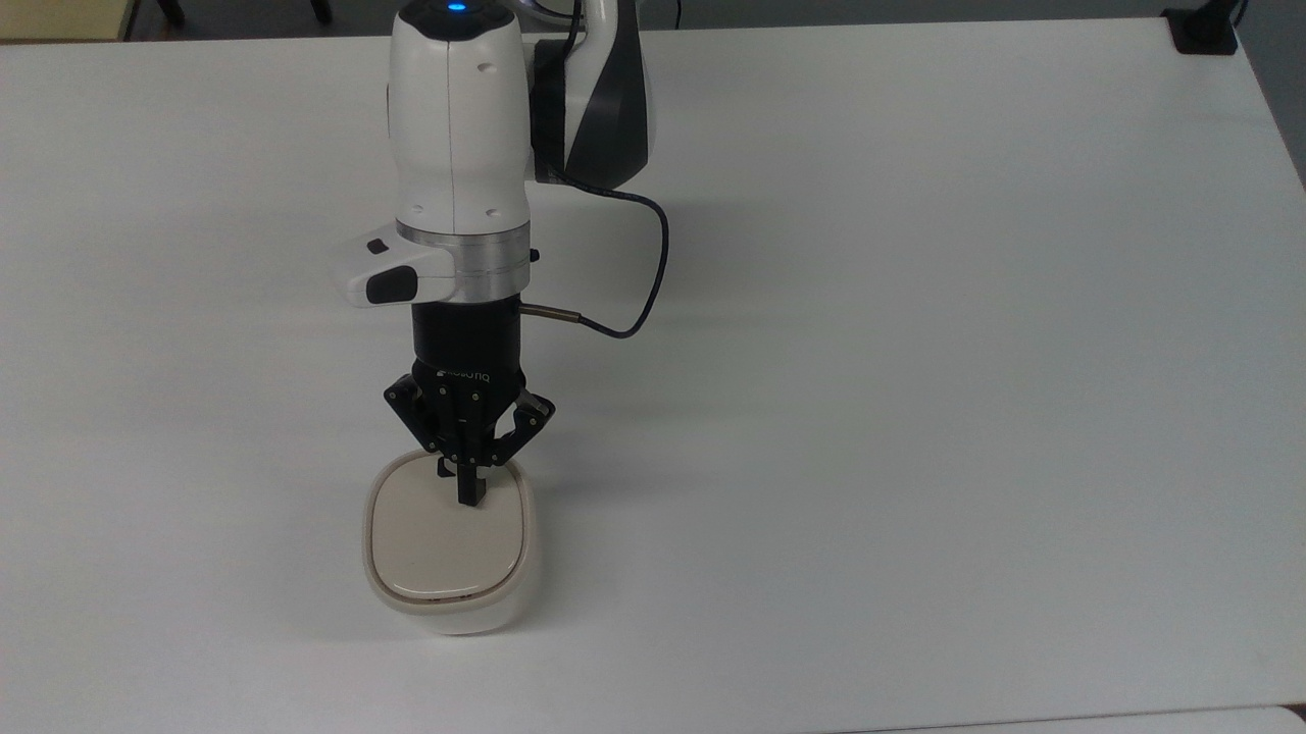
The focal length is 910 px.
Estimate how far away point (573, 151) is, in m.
0.64
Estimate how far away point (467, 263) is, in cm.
57.8
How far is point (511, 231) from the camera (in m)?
0.59
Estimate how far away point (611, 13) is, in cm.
63.2
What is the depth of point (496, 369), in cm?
62.8
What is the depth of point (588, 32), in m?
0.64
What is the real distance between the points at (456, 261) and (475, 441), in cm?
15.1
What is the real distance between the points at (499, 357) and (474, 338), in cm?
2.4
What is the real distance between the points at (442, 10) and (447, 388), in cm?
25.4
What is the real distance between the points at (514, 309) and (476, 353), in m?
0.04
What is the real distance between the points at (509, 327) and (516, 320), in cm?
1.2
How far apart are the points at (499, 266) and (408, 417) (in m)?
0.16
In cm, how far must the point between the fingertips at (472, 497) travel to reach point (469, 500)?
1.3
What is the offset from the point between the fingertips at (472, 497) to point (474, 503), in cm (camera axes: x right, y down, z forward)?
0.4, 0.2, -1.2
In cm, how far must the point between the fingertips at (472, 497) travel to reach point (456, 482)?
2.0
